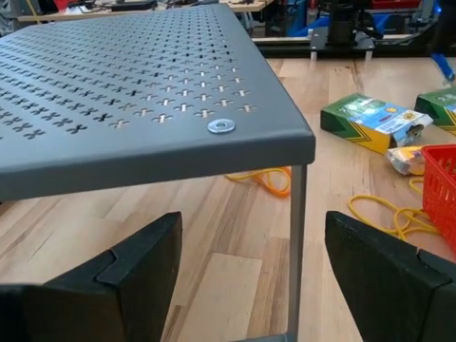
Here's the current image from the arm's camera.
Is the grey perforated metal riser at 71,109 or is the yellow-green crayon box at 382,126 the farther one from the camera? The yellow-green crayon box
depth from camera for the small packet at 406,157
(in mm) 302 millimeters
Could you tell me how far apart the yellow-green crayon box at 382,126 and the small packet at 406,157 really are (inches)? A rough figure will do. 2 inches
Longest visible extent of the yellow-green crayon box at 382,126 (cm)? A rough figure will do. 11 centimeters
